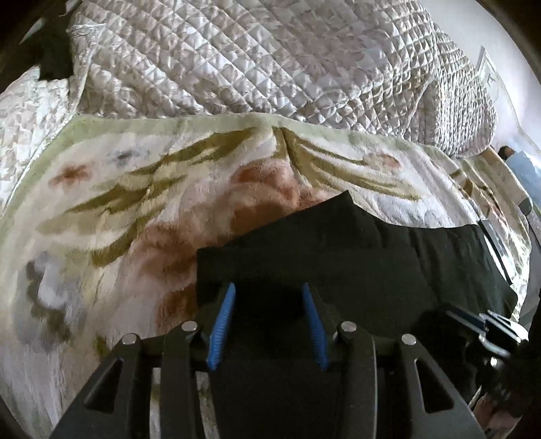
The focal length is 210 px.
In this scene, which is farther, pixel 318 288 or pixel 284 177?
pixel 284 177

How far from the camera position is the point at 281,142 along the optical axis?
0.266m

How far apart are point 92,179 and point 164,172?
9.2cm

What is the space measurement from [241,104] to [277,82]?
0.267 feet

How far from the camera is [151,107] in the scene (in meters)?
0.289

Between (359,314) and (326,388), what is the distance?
0.055 m

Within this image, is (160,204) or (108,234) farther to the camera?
(160,204)

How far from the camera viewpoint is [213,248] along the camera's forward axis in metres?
0.133

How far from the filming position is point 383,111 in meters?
0.399

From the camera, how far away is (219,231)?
165 millimetres

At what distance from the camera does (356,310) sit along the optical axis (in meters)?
0.124

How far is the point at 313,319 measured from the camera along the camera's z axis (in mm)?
88

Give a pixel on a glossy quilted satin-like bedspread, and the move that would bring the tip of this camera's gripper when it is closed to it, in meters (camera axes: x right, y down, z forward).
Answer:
(254, 60), offset (-0.024, -0.348, 0.155)

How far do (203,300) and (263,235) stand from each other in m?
0.060

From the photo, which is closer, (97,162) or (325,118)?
(97,162)

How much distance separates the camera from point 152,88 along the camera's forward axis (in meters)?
0.263

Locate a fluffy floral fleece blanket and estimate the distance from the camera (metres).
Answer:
(118, 216), 0.155 metres

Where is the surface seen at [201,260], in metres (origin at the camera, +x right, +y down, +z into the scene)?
(-0.043, 0.019, 0.130)

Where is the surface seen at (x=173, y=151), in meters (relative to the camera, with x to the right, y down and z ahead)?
(-0.117, -0.100, 0.226)
